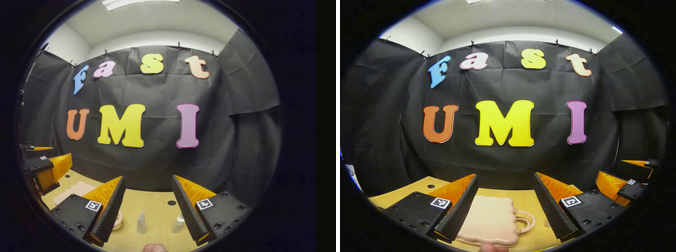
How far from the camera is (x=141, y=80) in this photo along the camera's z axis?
33.73 inches

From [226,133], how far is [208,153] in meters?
0.233

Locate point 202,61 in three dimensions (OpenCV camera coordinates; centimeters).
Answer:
(35.6, -68.5, 88.3)

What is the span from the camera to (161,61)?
0.882 m

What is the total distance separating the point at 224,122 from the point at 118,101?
2.762 feet

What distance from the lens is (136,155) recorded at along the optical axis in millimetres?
798

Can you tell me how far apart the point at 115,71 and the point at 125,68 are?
10.3 cm

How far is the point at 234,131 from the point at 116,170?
1019 millimetres

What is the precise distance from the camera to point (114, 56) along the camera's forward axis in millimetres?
900

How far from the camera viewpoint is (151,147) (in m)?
0.795

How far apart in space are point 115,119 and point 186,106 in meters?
0.542

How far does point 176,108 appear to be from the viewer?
2.700 feet

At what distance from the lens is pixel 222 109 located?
0.845 m

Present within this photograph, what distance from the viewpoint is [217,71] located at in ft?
2.840

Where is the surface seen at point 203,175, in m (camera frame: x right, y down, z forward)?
(0.291, 0.422, 0.788)

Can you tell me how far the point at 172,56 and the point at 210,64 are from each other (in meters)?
0.356

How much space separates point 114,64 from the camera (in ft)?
2.905

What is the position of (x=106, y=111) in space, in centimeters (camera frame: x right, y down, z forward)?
(-48.8, -14.3, 83.1)
